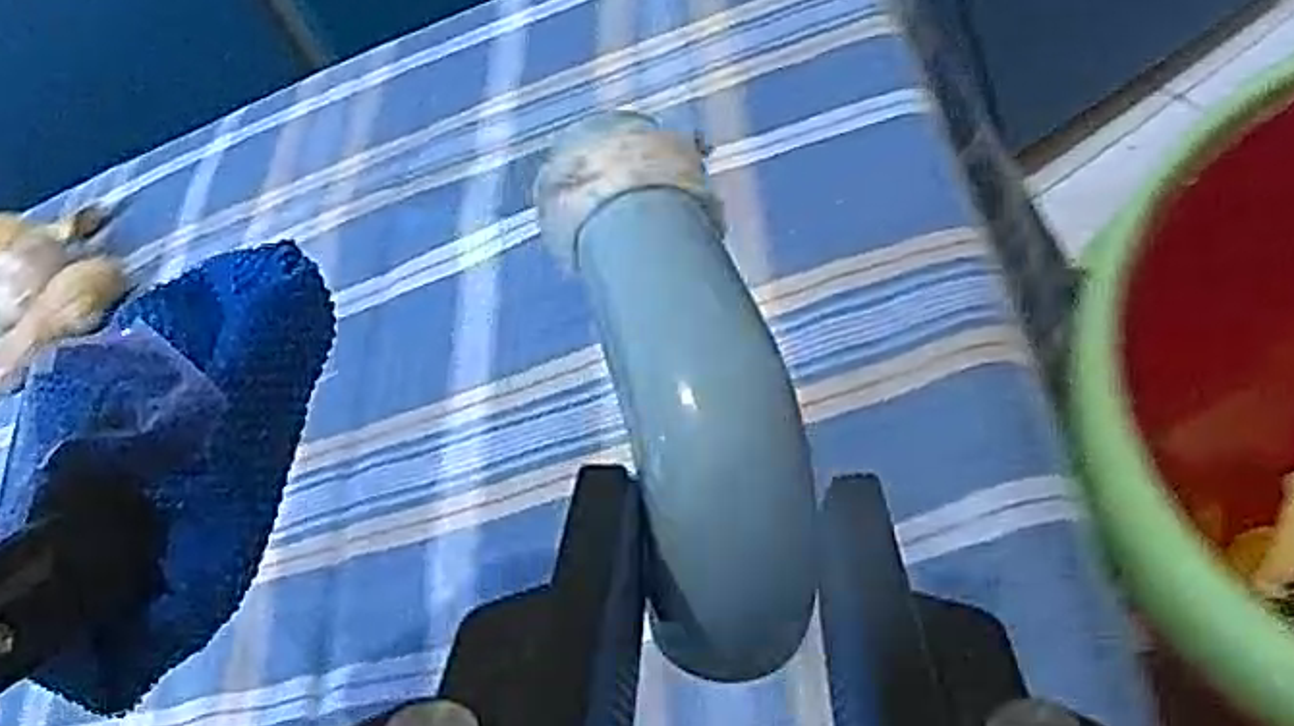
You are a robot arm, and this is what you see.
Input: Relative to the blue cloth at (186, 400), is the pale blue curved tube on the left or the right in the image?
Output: right
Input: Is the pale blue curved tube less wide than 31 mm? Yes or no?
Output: yes
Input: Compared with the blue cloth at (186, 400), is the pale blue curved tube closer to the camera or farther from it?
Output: closer
